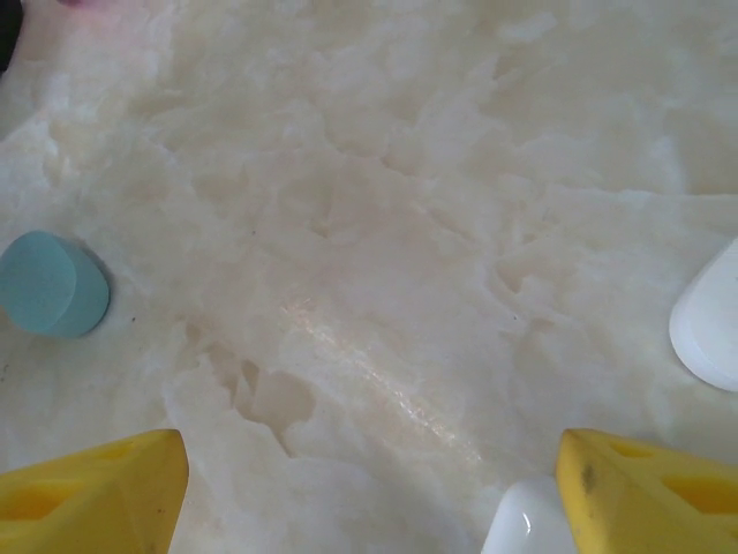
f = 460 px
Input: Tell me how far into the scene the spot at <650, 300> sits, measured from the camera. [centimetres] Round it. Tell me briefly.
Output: 16 cm, roughly.
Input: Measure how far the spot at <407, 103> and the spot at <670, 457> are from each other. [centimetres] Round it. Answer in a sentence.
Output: That's roughly 19 cm.
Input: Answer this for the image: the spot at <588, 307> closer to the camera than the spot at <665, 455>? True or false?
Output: false
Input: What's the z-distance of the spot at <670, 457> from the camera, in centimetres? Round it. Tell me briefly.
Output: Maybe 8 cm.
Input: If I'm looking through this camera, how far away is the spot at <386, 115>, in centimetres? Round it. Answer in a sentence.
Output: The camera is 22 cm from the spot at <386, 115>.
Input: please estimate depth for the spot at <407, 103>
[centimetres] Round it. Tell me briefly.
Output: About 22 cm.
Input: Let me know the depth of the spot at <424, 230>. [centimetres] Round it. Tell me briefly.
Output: 20 cm.
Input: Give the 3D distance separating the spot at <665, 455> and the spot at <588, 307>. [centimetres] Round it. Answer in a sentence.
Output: They're about 10 cm apart.
